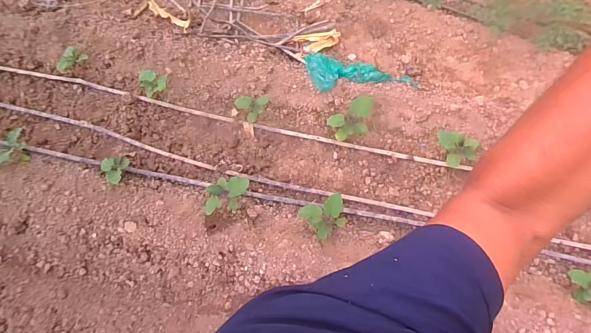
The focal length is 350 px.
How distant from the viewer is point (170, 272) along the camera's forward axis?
5.000 feet

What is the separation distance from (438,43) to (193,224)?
1.67 meters

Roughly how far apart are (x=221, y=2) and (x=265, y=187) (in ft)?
3.97

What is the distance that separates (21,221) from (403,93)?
1.97 metres

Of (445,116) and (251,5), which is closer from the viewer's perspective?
(445,116)

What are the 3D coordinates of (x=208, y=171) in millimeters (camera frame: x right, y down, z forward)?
(-440, 24, 1793)

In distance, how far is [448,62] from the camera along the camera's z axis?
199.2cm

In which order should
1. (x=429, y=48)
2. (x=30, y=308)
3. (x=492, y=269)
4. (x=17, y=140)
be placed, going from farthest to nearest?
(x=429, y=48) → (x=17, y=140) → (x=30, y=308) → (x=492, y=269)

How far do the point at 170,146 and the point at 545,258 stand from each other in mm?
1870

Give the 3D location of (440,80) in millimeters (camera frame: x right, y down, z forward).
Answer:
(799, -474, 1901)

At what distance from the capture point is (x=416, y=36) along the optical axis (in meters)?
2.02

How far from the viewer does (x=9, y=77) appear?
6.624 ft

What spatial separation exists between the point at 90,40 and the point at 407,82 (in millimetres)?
1736

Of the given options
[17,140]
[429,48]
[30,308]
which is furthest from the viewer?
[429,48]

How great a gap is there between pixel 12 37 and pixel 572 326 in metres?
3.09

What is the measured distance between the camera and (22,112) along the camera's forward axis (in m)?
1.88

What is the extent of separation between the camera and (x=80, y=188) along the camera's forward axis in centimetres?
173.7

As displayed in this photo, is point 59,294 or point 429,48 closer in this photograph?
point 59,294

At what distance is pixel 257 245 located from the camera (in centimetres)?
152.3

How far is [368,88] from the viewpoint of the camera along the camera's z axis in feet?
5.90

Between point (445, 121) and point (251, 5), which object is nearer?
point (445, 121)

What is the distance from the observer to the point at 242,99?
6.196 feet

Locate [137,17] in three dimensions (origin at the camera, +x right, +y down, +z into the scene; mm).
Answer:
(-951, -897, 2124)
